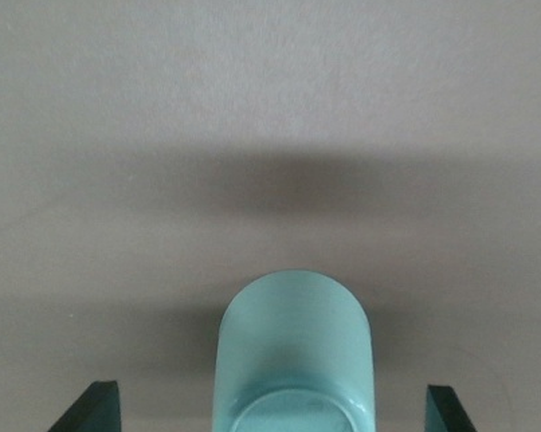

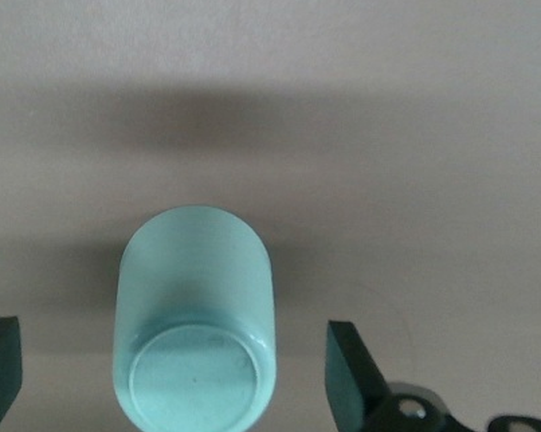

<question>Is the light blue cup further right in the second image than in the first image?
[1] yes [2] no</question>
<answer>[2] no</answer>
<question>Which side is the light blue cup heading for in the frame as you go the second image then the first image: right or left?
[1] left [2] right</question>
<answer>[2] right</answer>
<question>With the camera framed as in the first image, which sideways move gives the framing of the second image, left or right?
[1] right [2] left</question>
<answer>[1] right</answer>
